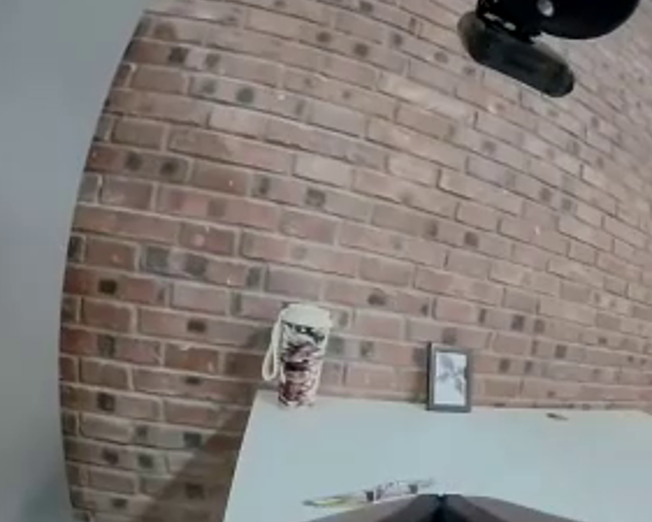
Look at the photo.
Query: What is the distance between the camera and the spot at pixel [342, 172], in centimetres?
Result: Looks like 71.5 cm.
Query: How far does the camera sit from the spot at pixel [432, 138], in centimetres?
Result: Close to 73.9 cm.
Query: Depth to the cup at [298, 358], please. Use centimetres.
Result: 58.2 cm or so.
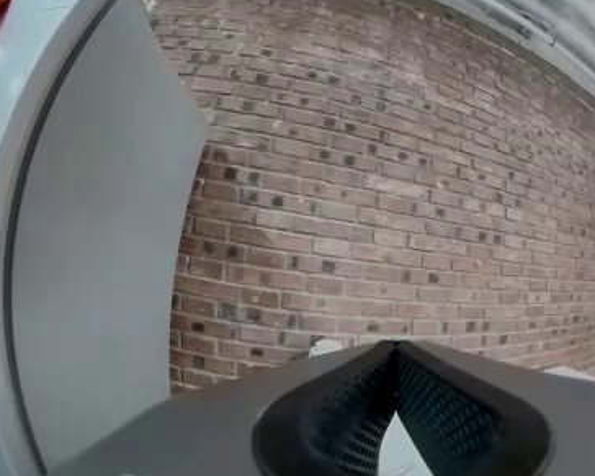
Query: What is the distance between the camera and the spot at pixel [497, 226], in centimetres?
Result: Looks like 70.8 cm.
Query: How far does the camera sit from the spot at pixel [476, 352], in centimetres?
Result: Close to 68.8 cm.
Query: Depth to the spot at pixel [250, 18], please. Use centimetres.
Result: 80.1 cm or so.
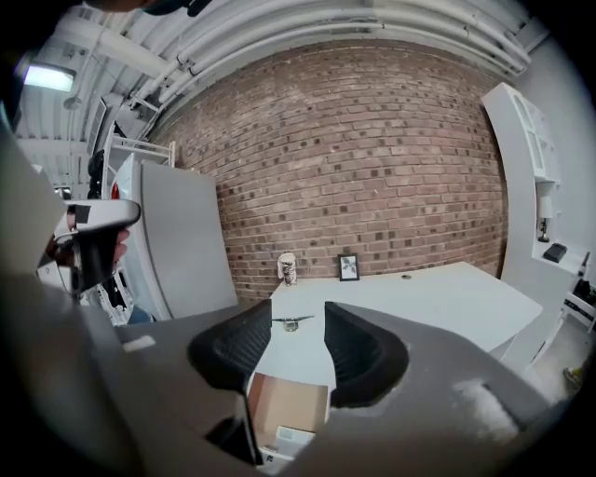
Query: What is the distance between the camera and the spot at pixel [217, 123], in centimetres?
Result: Looks like 81.5 cm.
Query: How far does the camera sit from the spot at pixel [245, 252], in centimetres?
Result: Close to 91.9 cm.
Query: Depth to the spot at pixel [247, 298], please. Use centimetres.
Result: 99.1 cm or so.
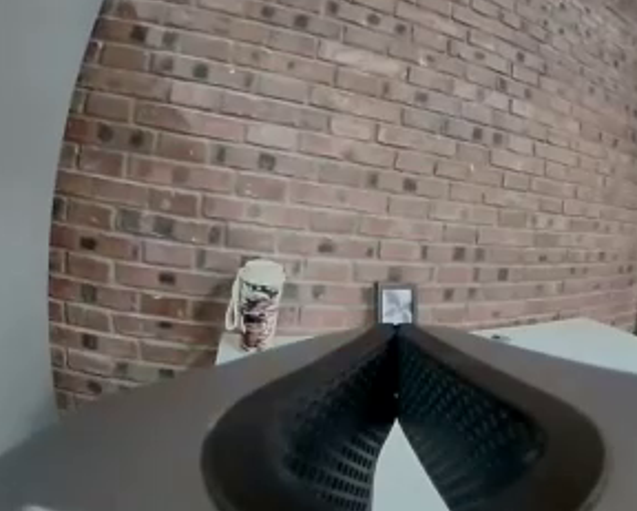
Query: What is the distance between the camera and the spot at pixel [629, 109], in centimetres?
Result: Looks like 90.3 cm.
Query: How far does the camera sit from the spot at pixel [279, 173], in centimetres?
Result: Close to 72.5 cm.
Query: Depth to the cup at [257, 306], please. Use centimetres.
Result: 66.4 cm or so.
